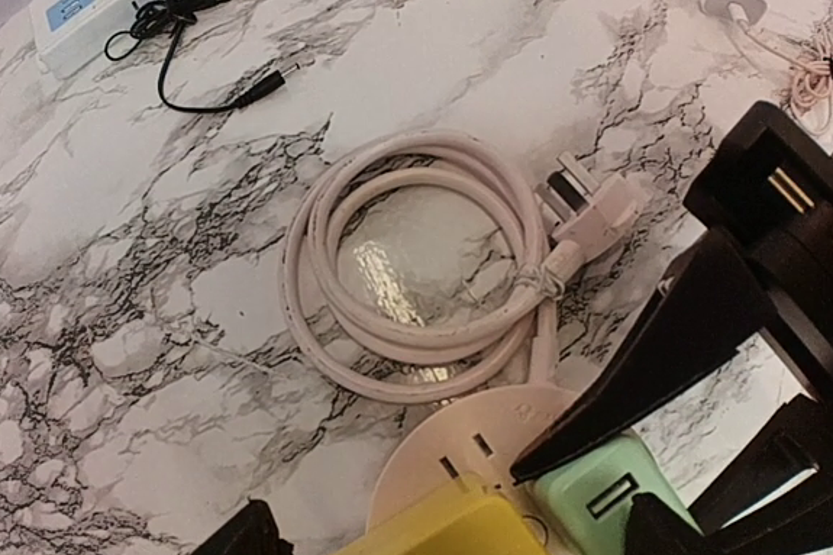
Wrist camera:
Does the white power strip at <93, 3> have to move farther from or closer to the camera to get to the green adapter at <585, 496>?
closer
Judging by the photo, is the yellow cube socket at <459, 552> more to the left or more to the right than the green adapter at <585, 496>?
left
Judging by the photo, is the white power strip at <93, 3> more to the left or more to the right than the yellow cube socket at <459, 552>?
left
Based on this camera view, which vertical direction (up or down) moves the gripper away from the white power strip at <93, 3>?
down
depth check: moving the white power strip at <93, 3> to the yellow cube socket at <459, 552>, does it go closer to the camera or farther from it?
closer
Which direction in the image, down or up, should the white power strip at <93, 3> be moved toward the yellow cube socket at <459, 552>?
down
